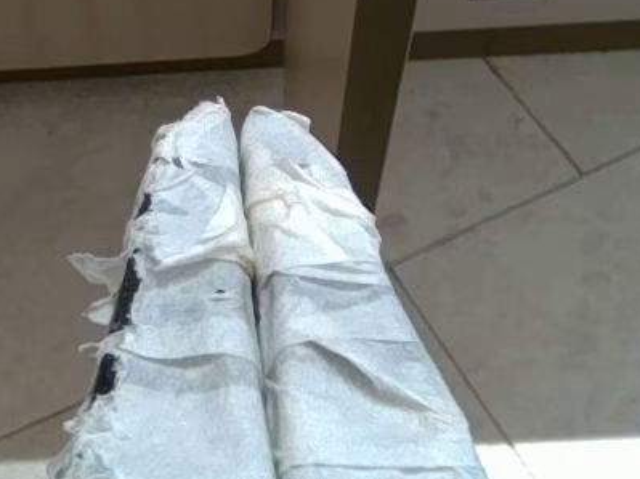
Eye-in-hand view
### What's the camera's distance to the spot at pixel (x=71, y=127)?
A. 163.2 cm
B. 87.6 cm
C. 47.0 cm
B

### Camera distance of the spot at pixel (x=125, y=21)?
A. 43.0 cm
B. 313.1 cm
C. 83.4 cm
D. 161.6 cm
C

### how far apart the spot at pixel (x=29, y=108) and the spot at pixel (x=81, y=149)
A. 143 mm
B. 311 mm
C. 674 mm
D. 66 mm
D

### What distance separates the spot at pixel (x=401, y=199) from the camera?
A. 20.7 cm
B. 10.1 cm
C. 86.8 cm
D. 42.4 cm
C

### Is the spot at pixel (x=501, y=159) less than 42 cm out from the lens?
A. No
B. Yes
A

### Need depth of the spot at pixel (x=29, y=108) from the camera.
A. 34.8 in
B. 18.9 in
A

